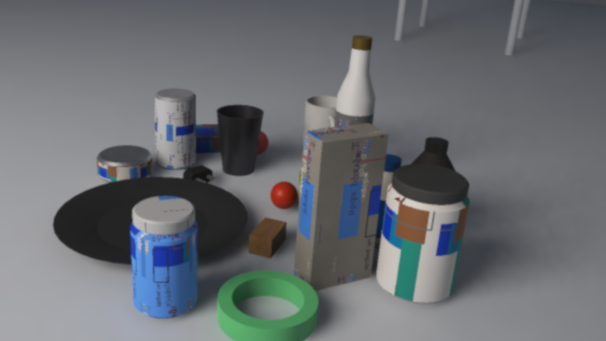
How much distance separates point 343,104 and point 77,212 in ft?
1.380

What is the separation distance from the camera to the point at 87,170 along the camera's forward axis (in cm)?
97.2

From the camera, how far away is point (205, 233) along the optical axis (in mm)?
800

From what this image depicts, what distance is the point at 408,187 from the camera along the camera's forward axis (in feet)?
2.149

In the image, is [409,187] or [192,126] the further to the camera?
[192,126]

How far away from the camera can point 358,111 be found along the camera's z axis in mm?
947

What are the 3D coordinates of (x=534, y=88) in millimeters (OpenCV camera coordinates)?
(620, -220, 1674)

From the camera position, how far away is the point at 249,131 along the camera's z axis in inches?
37.80

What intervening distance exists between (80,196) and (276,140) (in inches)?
16.41

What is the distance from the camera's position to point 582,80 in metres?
1.795

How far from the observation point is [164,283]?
2.016 ft

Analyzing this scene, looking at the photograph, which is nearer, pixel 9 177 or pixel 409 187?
pixel 409 187

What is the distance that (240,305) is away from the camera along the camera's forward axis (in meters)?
0.670

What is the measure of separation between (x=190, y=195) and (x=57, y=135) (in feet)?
1.223

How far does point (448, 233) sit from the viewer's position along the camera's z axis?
2.173 feet

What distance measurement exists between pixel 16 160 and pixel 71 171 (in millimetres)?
104

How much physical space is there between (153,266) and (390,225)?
25.9 centimetres

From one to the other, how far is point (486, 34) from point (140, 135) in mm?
1720

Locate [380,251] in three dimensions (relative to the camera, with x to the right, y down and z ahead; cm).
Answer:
(8.9, 9.3, 71.3)

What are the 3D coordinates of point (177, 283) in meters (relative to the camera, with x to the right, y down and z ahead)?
(-0.128, 0.114, 0.620)
